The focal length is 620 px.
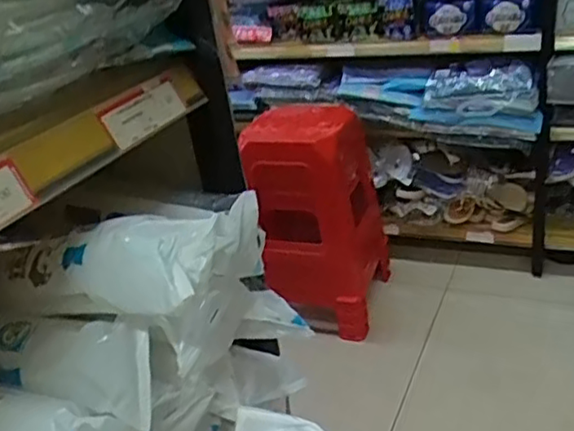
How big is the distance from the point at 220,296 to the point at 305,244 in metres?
1.228

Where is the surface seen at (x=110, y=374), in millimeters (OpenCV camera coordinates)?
(-134, 121, 483)

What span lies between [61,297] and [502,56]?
4.776 feet

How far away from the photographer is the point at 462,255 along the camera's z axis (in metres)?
2.047

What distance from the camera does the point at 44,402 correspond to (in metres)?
0.442

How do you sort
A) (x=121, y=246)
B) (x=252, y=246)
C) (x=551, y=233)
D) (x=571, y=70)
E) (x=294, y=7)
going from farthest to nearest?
(x=551, y=233) → (x=294, y=7) → (x=571, y=70) → (x=252, y=246) → (x=121, y=246)

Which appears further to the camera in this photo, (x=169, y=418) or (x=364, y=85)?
(x=364, y=85)

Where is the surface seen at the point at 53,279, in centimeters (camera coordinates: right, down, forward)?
(-17.5, 4.8, 47.6)

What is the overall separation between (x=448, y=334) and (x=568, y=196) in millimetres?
561

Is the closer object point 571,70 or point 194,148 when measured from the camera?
point 194,148

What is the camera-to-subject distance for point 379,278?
204.8 cm

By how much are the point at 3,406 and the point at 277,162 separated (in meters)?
1.214

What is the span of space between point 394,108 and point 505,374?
776mm

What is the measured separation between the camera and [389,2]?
153.2 centimetres

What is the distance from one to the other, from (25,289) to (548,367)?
1409mm

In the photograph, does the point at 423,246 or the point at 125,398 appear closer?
the point at 125,398

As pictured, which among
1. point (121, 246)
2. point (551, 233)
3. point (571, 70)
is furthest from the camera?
point (551, 233)

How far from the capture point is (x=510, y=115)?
1668 millimetres

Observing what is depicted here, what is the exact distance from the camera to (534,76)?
159.4 cm

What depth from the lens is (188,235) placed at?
0.428m

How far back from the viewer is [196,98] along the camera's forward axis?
0.532 meters

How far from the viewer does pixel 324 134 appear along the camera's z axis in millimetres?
1650

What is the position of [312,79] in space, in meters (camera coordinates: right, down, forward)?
(0.076, -0.399, 1.829)
